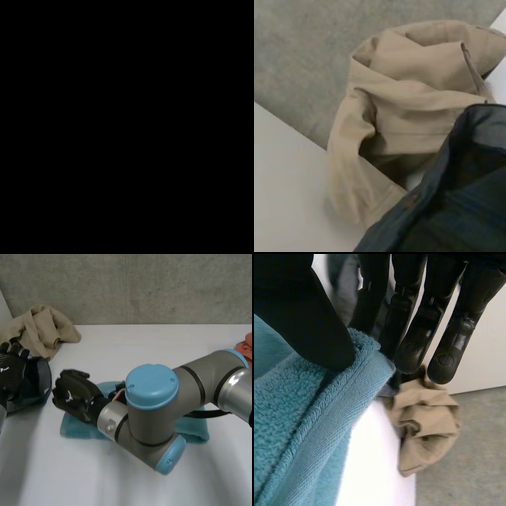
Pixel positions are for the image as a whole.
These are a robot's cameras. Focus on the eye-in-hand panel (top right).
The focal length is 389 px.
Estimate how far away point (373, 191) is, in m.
0.421
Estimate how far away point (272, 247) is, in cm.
42.2
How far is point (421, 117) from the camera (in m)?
0.427
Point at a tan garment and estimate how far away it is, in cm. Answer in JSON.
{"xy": [402, 103], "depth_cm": 42.4}
